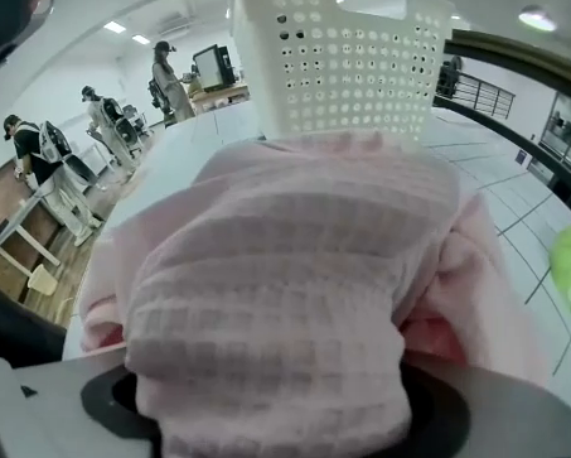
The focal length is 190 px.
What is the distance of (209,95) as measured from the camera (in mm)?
1623

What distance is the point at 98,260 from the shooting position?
181 millimetres

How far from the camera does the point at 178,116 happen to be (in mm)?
1985

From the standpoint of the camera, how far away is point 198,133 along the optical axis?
487 mm

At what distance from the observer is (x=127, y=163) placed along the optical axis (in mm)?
2313

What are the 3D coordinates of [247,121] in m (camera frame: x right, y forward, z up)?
(-0.097, 0.476, 0.291)

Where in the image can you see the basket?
(343,52)

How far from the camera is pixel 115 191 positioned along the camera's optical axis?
2.238m

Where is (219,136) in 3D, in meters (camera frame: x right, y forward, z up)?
(-0.152, 0.420, 0.224)

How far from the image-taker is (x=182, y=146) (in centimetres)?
42.8

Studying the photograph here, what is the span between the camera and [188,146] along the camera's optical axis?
416mm
